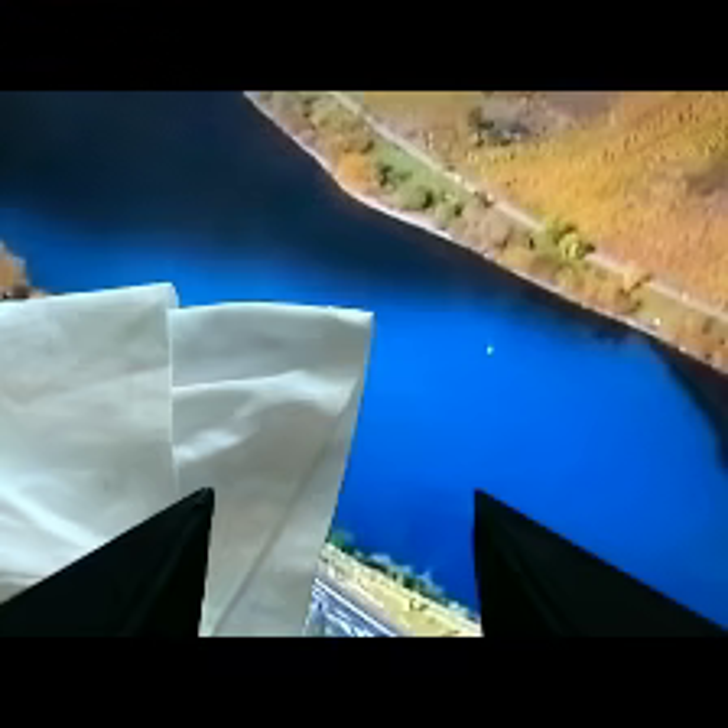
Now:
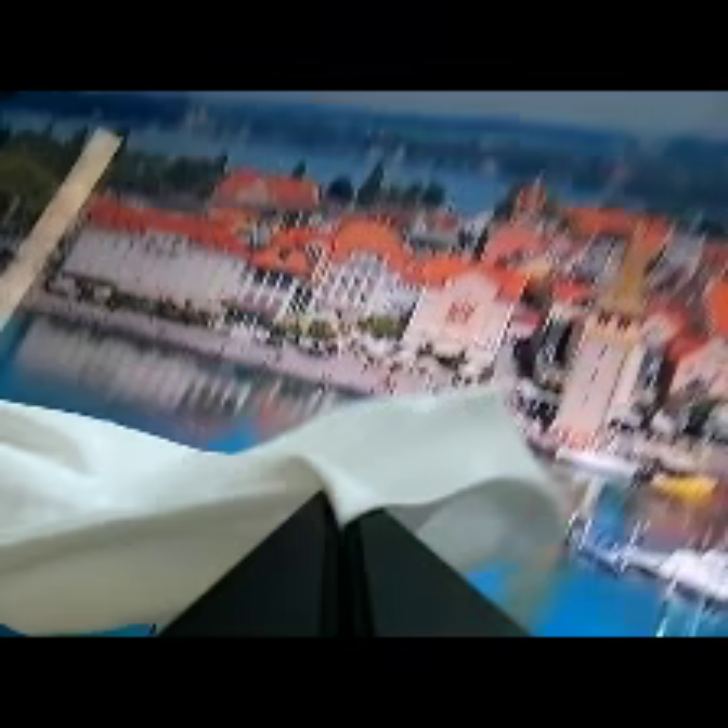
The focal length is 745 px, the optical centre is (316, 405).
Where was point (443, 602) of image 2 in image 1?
on the gripper
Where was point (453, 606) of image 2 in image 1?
on the gripper
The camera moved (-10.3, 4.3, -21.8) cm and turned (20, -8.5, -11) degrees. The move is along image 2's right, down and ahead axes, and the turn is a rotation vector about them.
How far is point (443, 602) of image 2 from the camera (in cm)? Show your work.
Same point in image 1: it moves with the camera, so can't triangulate
Depth ≈ 13.8 cm
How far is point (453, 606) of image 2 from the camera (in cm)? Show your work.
Same point in image 1: it moves with the camera, so can't triangulate
Depth ≈ 13.7 cm
